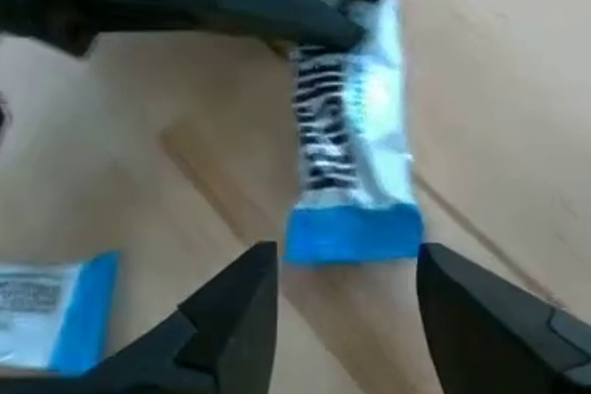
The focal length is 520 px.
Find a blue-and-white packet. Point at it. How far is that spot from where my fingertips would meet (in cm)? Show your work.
Where the fingertips would meet: pixel (363, 271), depth ≈ 10.9 cm
Blue-and-white packet: pixel (356, 216), depth ≈ 12.7 cm
Ahead = object depth − fingertip depth = 12.7 − 10.9 = 1.8 cm
Right of the fingertips ≈ 0.0 cm
Down from the fingertips ≈ -1.0 cm
Straight-line distance = √(ahead² + right² + down²) = √(1.8² + 0.0² + (-1.0)²) = 2.1 cm
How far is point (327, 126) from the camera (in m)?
0.133
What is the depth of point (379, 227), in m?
0.126
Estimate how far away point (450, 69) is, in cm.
13.4
